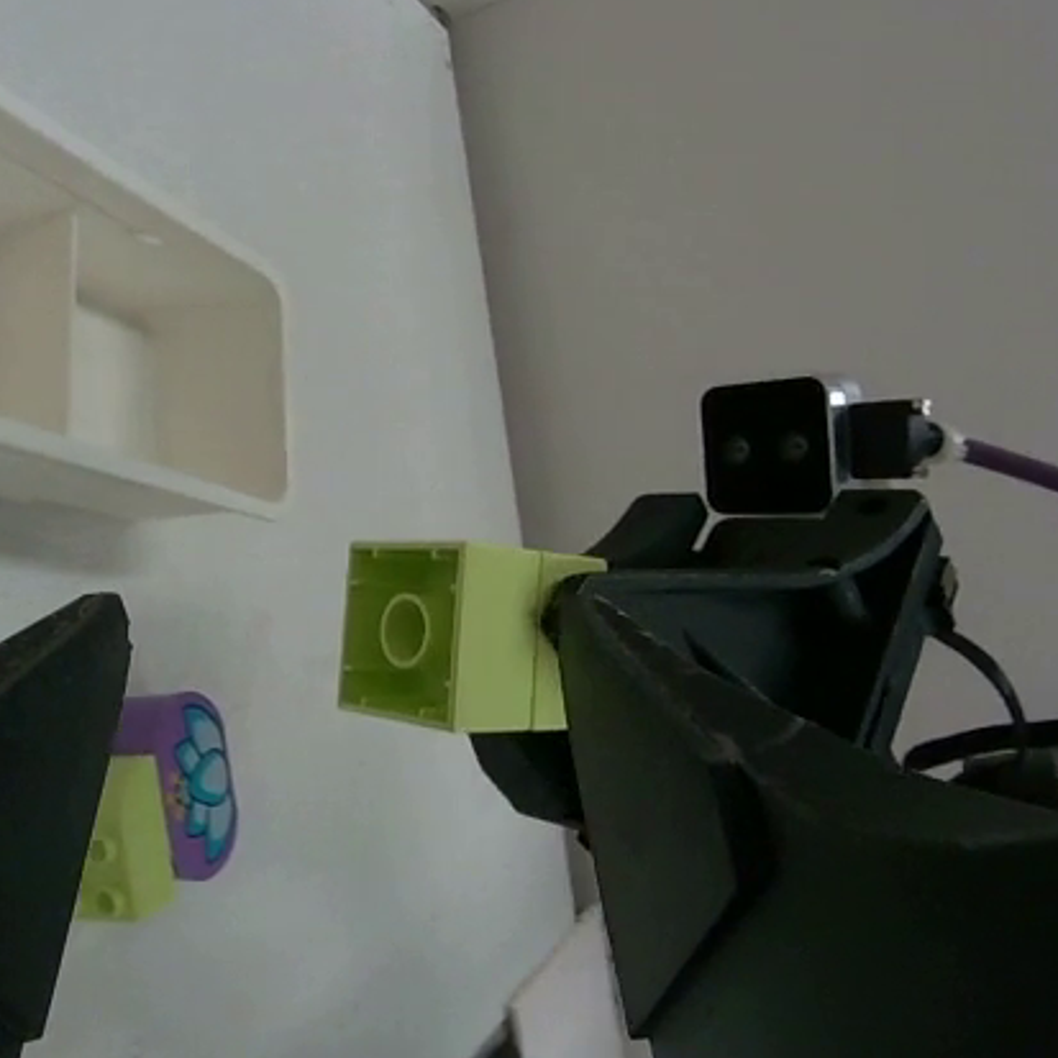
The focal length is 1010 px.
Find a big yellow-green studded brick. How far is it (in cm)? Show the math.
Position in the image: (124, 874)
Endpoints: (125, 756), (125, 920)
Size in the image = 920 − 756 = 164 px
Physical size ≈ 4.9 cm
Distance from the camera = focal length × physical size / size in the image = 1010 × 4.9 / 164 = 30.2 cm
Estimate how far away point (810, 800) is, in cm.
7.3
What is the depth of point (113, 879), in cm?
30.5
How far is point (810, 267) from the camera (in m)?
0.702
